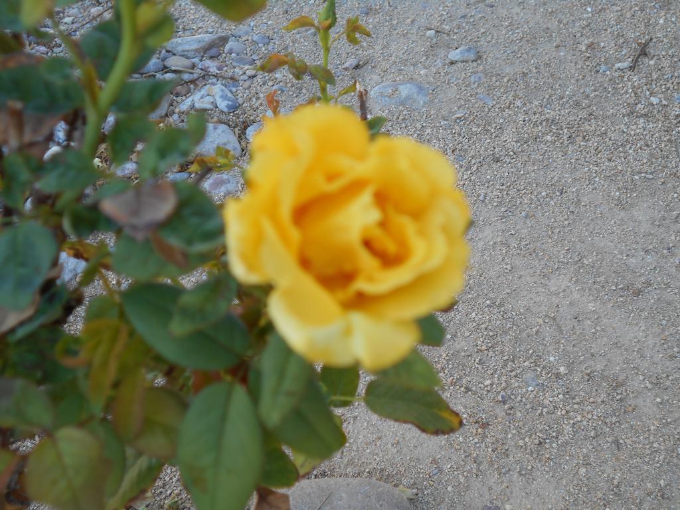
breadth of the yellow rose (metres)	0.087
the green leaf @ (190, 346)/the green stem @ (326, 54) farther from lens	green stem
the green leaf @ (190, 346) len (metres)	0.050
the yellow rose z distance from camera (metres)	0.309
